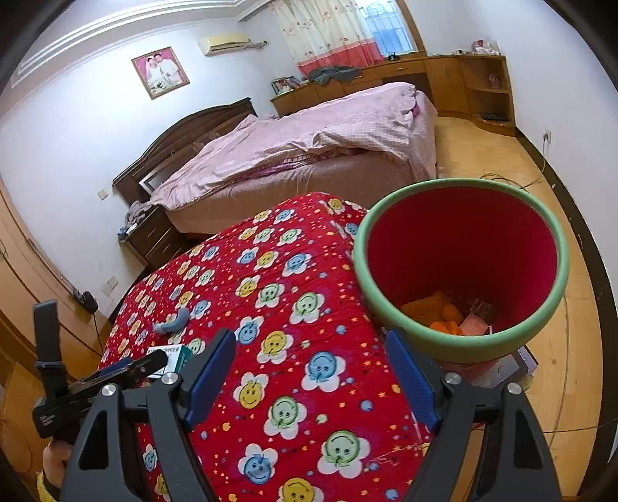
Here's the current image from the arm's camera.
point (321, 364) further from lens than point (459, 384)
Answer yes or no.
Yes
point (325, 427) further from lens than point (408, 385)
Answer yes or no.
Yes
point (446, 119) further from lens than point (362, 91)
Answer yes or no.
Yes
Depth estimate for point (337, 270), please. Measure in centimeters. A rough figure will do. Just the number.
26
